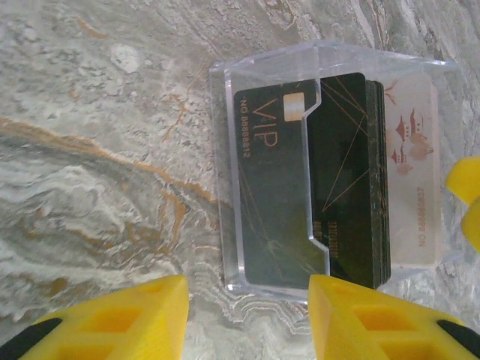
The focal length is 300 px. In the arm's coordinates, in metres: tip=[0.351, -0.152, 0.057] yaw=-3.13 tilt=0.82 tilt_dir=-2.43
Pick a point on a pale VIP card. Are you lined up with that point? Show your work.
Pale VIP card: at (410, 97)
Spot straight below the gripper: (184, 265)
Gap right in the picture ≈ 0.080 m
Gap up in the picture ≈ 0.073 m
Picture right, in the arm's axes = (cos(yaw), sin(yaw)) = (cos(-3.13), sin(-3.13)) = (-1.000, -0.012)
Picture up, in the arm's axes = (-sin(yaw), cos(yaw)) = (0.012, -1.000)
Move = gap right * picture right + gap up * picture up = 0.080 * (-1.000, -0.012) + 0.073 * (0.012, -1.000) = (-0.079, -0.074) m
New position = tip + move = (0.351, -0.152) + (-0.079, -0.074) = (0.272, -0.226) m
Distance to move = sqrt((-0.079)^2 + (-0.074)^2) = 0.108 m
Lined up (within 0.02 m)? 0.108 >= 0.02, so no
